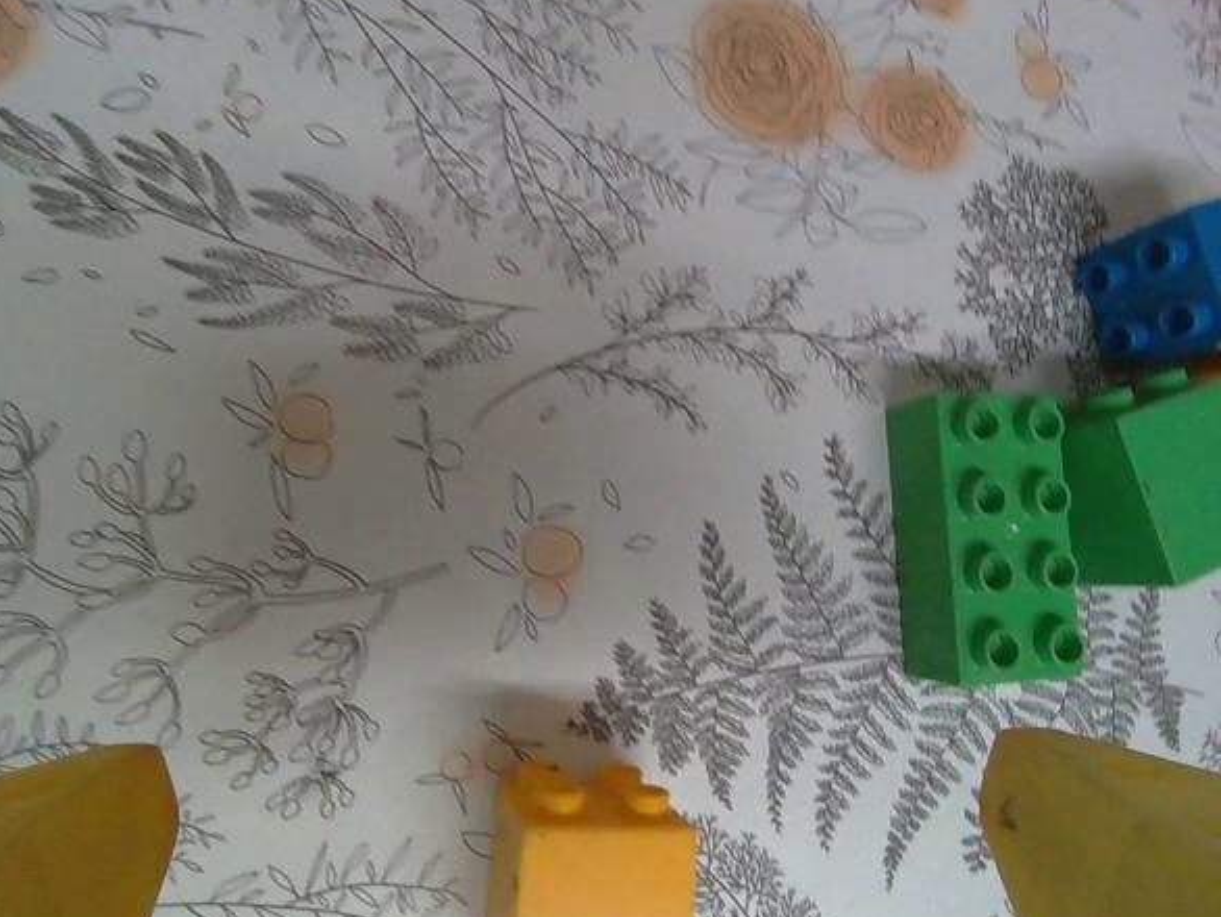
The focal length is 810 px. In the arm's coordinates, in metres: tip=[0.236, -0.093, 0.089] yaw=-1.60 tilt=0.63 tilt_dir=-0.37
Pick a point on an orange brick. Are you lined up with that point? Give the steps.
Orange brick: at (592, 870)
Where the gripper would land if lowered vertically: (485, 699)
Error right in the picture ≈ 0.014 m
Error up in the picture ≈ -0.026 m
Picture right, in the arm's axes = (cos(yaw), sin(yaw)) = (cos(-1.60), sin(-1.60)) = (-0.029, -1.000)
Picture up, in the arm's axes = (-sin(yaw), cos(yaw)) = (1.000, -0.029)
Move = error right × picture right + error up × picture up = 0.014 × (-0.029, -1.000) + (-0.026) × (1.000, -0.029) = (-0.026, -0.013) m
New position = tip + move = (0.236, -0.093) + (-0.026, -0.013) = (0.210, -0.106) m
Distance to move = √((-0.026)² + (-0.013)²) = 0.029 m
Lined up (within 0.02 m)? 0.029 ≥ 0.02, so no
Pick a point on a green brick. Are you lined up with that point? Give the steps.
Green brick: at (986, 572)
Where the gripper would land if lowered vertically: (485, 699)
Error right in the picture ≈ 0.105 m
Error up in the picture ≈ 0.025 m
Picture right, in the arm's axes = (cos(yaw), sin(yaw)) = (cos(-1.60), sin(-1.60)) = (-0.029, -1.000)
Picture up, in the arm's axes = (-sin(yaw), cos(yaw)) = (1.000, -0.029)
Move = error right × picture right + error up × picture up = 0.105 × (-0.029, -1.000) + 0.025 × (1.000, -0.029) = (0.022, -0.106) m
New position = tip + move = (0.236, -0.093) + (0.022, -0.106) = (0.258, -0.199) m
Distance to move = √(0.022² + (-0.106)²) = 0.108 m
Lined up (within 0.02 m)? 0.108 ≥ 0.02, so no
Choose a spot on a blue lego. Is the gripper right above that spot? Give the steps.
Blue lego: at (1149, 282)
Where the gripper would land if lowered vertically: (485, 699)
Error right in the picture ≈ 0.156 m
Error up in the picture ≈ 0.094 m
Picture right, in the arm's axes = (cos(yaw), sin(yaw)) = (cos(-1.60), sin(-1.60)) = (-0.029, -1.000)
Picture up, in the arm's axes = (-sin(yaw), cos(yaw)) = (1.000, -0.029)
Move = error right × picture right + error up × picture up = 0.156 × (-0.029, -1.000) + 0.094 × (1.000, -0.029) = (0.089, -0.159) m
New position = tip + move = (0.236, -0.093) + (0.089, -0.159) = (0.325, -0.252) m
Distance to move = √(0.089² + (-0.159)²) = 0.182 m
Lined up (within 0.02 m)? 0.182 ≥ 0.02, so no
